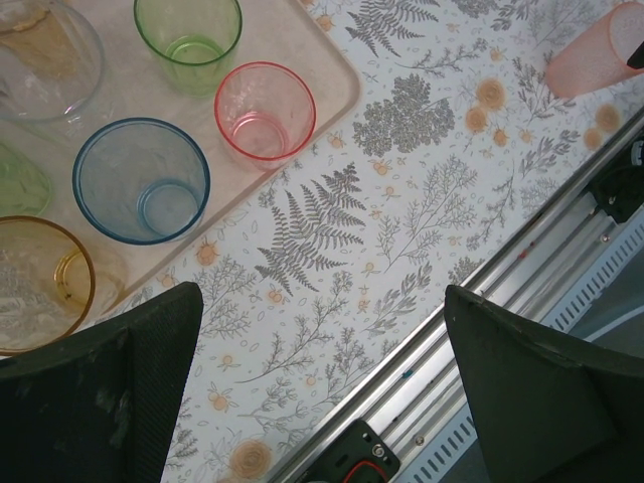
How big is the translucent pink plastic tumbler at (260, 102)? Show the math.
Real size: about 8.5 cm
Edge pixels: (244, 65), (287, 160)
Apparent size = sqrt((287 - 244)^2 + (160 - 65)^2) = 104 px
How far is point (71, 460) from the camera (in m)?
0.07
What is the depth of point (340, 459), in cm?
40.5
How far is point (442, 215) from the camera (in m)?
0.46
